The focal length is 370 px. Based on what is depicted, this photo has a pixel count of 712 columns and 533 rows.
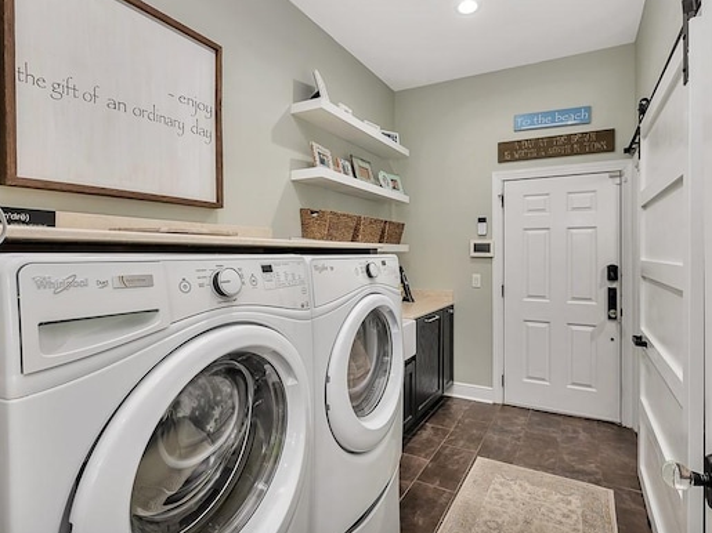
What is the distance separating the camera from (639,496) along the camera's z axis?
184 centimetres

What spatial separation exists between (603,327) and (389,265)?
2140mm

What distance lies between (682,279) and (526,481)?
1500mm

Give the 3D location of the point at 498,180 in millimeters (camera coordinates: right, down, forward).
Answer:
(1216, -732, 3033)

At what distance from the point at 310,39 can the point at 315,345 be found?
7.31ft

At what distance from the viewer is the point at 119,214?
59.9 inches

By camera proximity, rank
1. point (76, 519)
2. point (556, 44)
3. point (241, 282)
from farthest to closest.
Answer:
point (556, 44), point (241, 282), point (76, 519)

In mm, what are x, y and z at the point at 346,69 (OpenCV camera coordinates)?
(-61, -1510, 2837)

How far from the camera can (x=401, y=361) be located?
157 cm

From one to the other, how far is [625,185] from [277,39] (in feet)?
8.47

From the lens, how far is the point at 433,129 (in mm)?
3341

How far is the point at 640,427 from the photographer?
6.03 feet

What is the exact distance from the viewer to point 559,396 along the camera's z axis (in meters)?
2.84

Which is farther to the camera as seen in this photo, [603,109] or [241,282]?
[603,109]

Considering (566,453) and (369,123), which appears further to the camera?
(369,123)

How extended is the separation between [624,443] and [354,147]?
2.89 metres

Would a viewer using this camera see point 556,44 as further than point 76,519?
Yes

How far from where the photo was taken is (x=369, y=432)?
1274 millimetres

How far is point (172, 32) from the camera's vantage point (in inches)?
65.4

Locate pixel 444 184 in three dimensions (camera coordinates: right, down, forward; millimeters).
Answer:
(816, -748, 3298)

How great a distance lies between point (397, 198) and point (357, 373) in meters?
2.02

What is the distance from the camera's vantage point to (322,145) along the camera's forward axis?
2608 mm

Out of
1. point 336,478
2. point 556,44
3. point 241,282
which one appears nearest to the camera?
point 241,282
